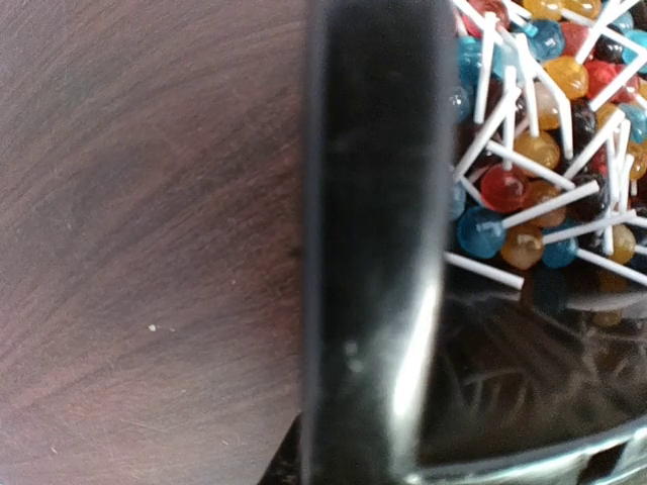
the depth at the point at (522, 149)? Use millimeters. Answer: about 83mm
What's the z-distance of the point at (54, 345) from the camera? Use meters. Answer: about 0.111m
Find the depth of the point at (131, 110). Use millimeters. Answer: about 92mm
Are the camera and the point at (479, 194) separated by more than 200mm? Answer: no
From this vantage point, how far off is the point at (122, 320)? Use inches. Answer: about 4.3in
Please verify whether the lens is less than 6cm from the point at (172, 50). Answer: no
